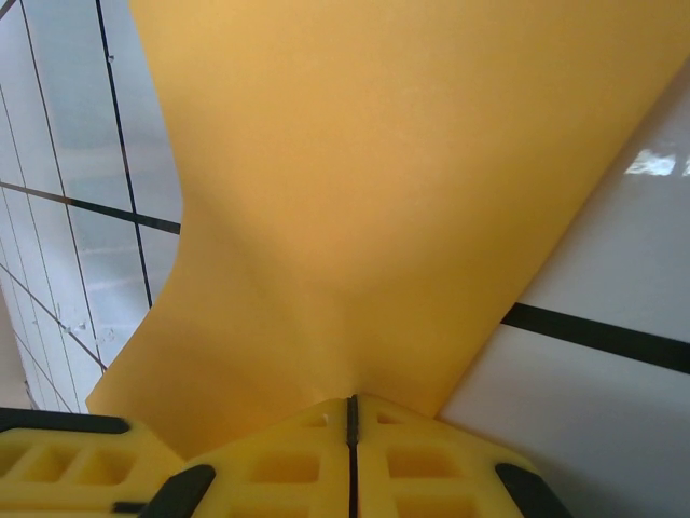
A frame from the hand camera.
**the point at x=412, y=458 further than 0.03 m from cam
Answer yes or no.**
Yes

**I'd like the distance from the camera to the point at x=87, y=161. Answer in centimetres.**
Approximately 18.9 cm

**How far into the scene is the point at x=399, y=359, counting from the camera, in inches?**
Approximately 3.2 in

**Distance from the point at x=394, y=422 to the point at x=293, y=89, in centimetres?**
Approximately 6.7 cm

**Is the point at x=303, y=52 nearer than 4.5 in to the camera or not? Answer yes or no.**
Yes

